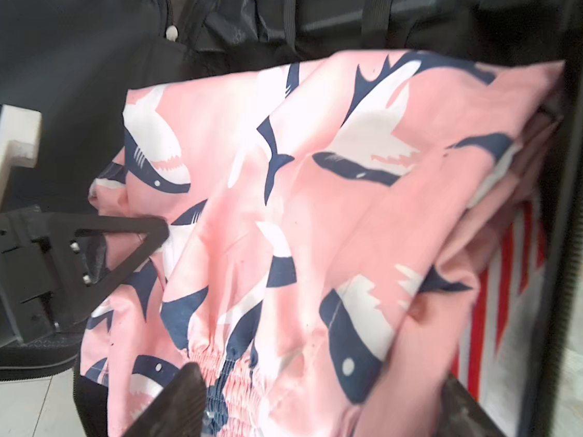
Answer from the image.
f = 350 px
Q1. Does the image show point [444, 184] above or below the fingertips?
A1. above

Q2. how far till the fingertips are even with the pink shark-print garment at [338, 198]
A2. 6.3 centimeters

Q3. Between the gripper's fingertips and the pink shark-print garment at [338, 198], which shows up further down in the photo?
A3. the gripper's fingertips

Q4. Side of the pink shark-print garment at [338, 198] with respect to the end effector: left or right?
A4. right

